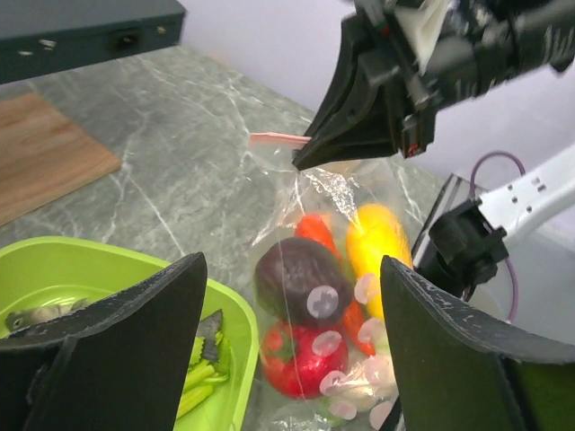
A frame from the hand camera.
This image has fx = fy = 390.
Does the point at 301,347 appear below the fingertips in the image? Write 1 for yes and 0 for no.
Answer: 1
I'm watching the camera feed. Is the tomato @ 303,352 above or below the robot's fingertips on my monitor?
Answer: below
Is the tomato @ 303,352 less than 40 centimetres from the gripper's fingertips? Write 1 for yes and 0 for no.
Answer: 1
